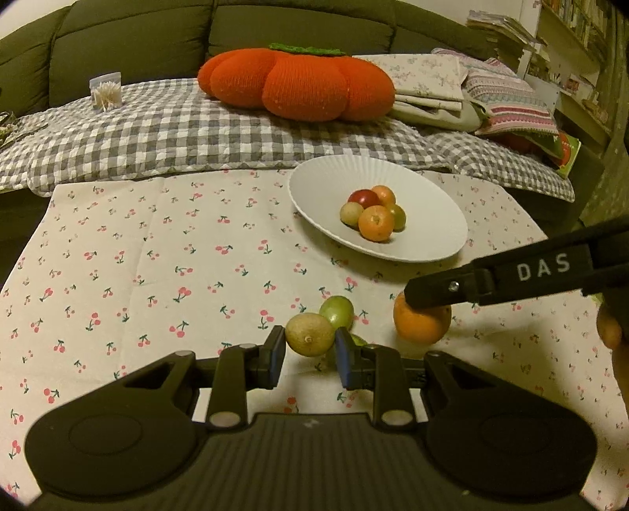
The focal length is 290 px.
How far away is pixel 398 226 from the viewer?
1.057 ft

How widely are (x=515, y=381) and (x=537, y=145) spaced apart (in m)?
0.789

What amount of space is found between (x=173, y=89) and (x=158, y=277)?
22.39 inches

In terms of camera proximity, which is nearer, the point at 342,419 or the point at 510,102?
the point at 342,419

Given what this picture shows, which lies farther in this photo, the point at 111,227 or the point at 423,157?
the point at 423,157

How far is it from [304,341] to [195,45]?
912mm

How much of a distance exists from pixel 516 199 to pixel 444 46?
67.8 cm

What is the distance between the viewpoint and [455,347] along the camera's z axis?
8.89 inches

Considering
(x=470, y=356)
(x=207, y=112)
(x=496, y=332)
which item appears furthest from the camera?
(x=207, y=112)

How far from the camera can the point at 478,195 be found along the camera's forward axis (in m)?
0.442

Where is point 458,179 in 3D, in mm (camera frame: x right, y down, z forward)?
(259, -148, 449)

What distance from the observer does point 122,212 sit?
0.300m

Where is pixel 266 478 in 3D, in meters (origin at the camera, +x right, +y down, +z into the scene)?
(-0.008, 0.039, 0.043)

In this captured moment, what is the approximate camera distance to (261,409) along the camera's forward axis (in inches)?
6.91

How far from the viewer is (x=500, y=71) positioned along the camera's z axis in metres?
0.589

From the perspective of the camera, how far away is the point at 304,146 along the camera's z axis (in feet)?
1.330

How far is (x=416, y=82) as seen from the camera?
567 mm

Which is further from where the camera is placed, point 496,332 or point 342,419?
point 496,332

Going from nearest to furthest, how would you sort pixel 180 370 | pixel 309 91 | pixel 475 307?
1. pixel 180 370
2. pixel 475 307
3. pixel 309 91

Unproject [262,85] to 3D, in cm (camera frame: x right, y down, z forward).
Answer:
(-6.9, -25.6, 35.8)

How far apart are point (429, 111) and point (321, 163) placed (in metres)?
0.408

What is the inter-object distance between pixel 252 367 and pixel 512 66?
59.65 inches

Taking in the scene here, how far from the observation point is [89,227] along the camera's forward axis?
27.4 cm
